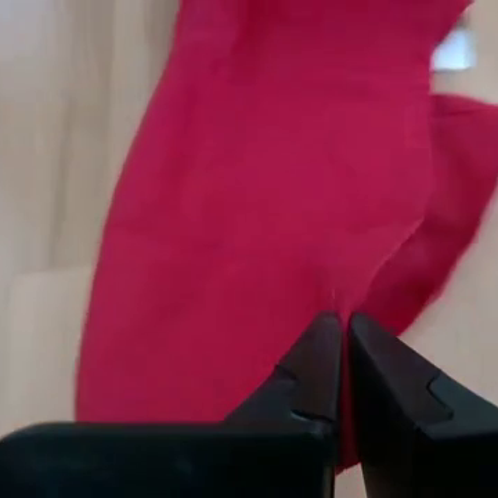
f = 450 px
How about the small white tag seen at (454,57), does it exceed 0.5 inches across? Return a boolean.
true
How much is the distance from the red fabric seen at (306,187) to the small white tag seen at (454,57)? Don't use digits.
five inches
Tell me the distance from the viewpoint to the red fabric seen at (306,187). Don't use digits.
nine inches
